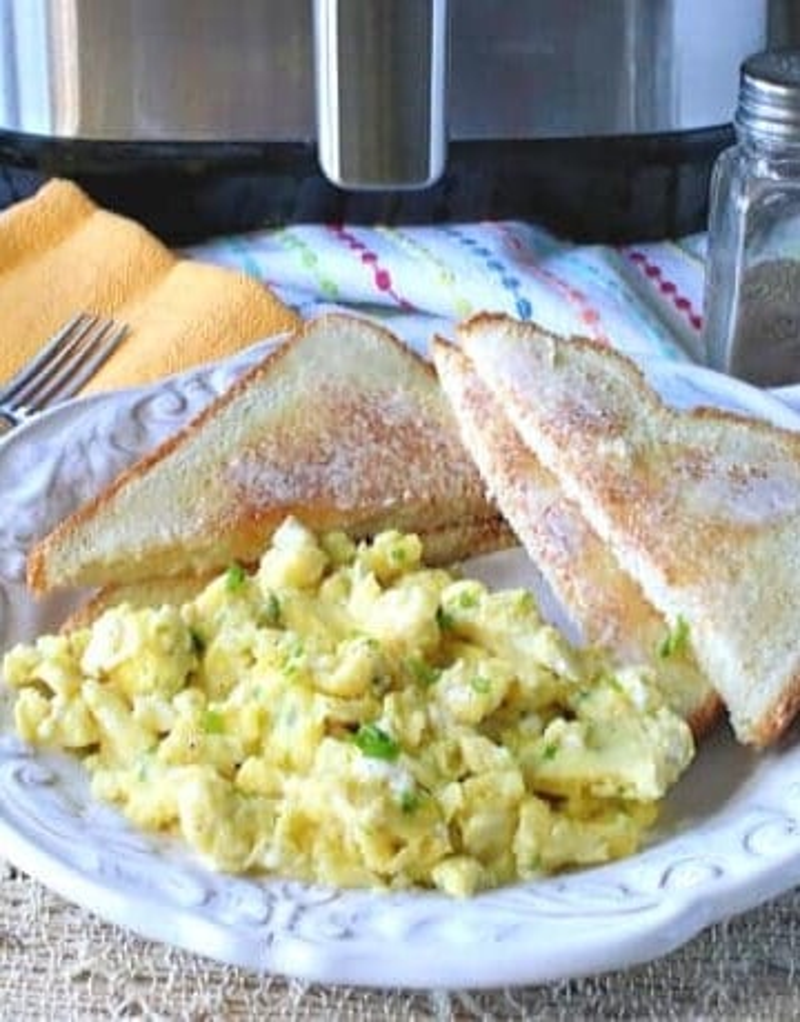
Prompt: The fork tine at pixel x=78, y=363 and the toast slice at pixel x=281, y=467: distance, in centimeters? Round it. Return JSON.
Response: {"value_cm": 12}

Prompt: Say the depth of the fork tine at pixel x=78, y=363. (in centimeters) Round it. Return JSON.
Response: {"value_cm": 96}

